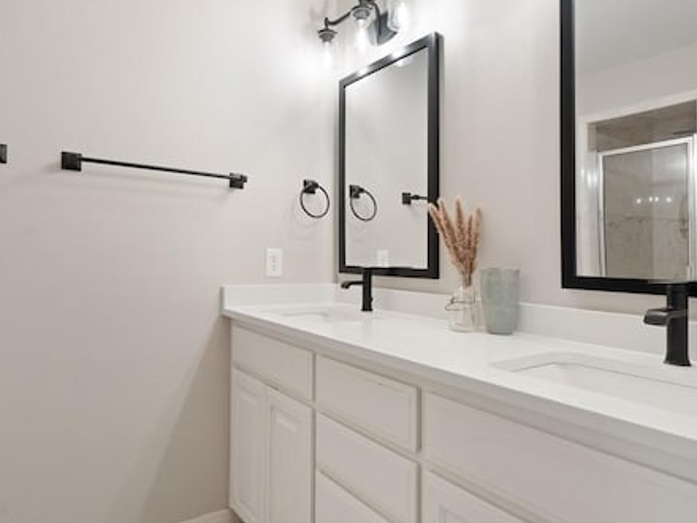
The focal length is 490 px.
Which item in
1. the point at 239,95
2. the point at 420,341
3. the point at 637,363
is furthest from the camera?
the point at 239,95

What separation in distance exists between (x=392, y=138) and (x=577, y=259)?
2.89 ft

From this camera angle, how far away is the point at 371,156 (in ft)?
6.69

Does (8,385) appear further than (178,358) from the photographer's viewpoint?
No

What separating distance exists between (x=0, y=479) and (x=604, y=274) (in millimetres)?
1897

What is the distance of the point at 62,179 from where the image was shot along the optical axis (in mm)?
1631

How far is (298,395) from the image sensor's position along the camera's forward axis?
149 cm

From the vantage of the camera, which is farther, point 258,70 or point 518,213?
point 258,70

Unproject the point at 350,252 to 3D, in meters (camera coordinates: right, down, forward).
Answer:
(0.01, -0.04, 2.14)

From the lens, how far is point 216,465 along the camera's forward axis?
1.95 m

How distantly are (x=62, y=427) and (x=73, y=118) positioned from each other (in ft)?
3.44

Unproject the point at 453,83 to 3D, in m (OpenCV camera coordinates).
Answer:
(0.36, -0.61, 1.70)

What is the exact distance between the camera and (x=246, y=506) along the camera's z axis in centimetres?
182

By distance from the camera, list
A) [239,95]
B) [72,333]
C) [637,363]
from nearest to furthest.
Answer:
[637,363]
[72,333]
[239,95]

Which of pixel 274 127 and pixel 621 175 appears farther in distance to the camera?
pixel 274 127

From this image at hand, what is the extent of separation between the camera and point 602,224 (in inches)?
51.0

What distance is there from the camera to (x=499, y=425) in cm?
90

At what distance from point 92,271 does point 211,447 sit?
82cm

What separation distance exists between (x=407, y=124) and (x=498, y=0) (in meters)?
0.50

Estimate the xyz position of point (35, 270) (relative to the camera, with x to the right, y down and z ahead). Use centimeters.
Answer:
(-103, 3, 159)

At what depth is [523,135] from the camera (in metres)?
1.48

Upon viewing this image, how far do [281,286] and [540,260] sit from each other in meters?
1.08

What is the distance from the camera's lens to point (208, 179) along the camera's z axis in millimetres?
1913
